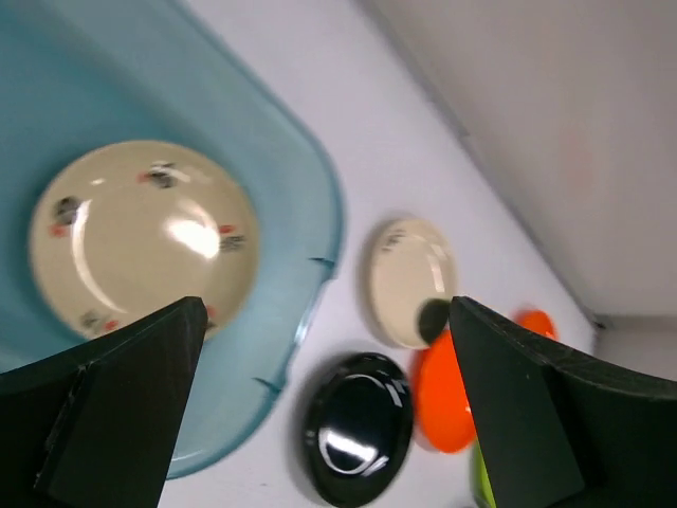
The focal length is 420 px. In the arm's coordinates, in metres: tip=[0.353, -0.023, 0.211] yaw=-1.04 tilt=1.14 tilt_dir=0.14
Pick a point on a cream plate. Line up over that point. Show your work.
Cream plate: at (144, 224)
Where the gripper would land: (158, 305)
Error right in the image ≈ -0.014 m
Error up in the image ≈ 0.058 m
Image right, in the arm's axes = (cos(yaw), sin(yaw)) = (cos(-1.04), sin(-1.04)) = (0.506, -0.862)
Image up, in the arm's axes = (-sin(yaw), cos(yaw)) = (0.862, 0.506)
Move = error right × image right + error up × image up = -0.014 × (0.506, -0.862) + 0.058 × (0.862, 0.506) = (0.043, 0.041) m
Goal = tip + move = (0.353, -0.023) + (0.043, 0.041) = (0.396, 0.018) m
Distance to move = √(0.043² + 0.041²) = 0.059 m
Lined up to begin with (within 0.02 m)? 0.059 ≥ 0.02, so no
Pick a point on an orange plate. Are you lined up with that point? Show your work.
Orange plate: at (442, 407)
Where the gripper would land: (158, 305)
Error right in the image ≈ 0.340 m
Error up in the image ≈ -0.129 m
Image right, in the arm's axes = (cos(yaw), sin(yaw)) = (cos(-1.04), sin(-1.04)) = (0.506, -0.862)
Image up, in the arm's axes = (-sin(yaw), cos(yaw)) = (0.862, 0.506)
Move = error right × image right + error up × image up = 0.340 × (0.506, -0.862) + (-0.129) × (0.862, 0.506) = (0.061, -0.358) m
Goal = tip + move = (0.353, -0.023) + (0.061, -0.358) = (0.414, -0.381) m
Distance to move = √(0.061² + (-0.358)²) = 0.363 m
Lined up (within 0.02 m)? 0.363 ≥ 0.02, so no
